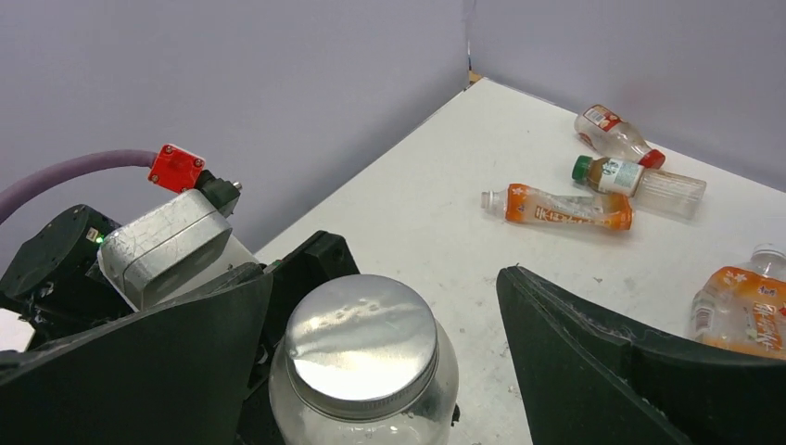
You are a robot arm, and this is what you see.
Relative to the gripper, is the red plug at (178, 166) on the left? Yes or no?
yes
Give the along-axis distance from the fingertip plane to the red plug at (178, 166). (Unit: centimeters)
About 5.0 cm, forward only.
